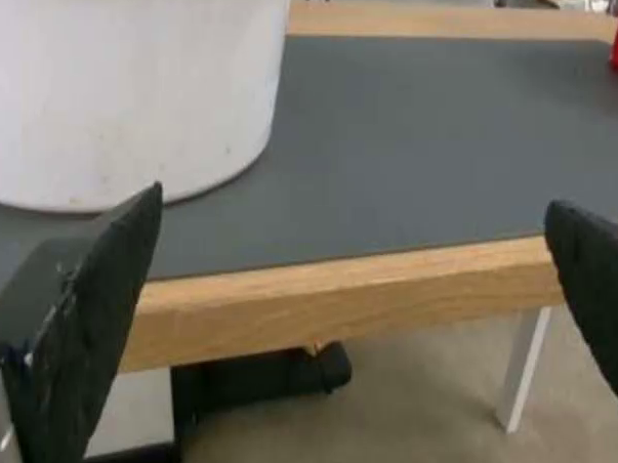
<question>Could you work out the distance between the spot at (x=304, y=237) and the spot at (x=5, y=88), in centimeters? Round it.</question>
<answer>14</answer>
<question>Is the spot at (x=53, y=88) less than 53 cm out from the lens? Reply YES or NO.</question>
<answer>YES.</answer>
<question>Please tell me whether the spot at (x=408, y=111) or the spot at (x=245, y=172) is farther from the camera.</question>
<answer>spot at (x=408, y=111)</answer>
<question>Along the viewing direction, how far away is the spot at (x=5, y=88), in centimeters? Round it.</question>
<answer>21</answer>
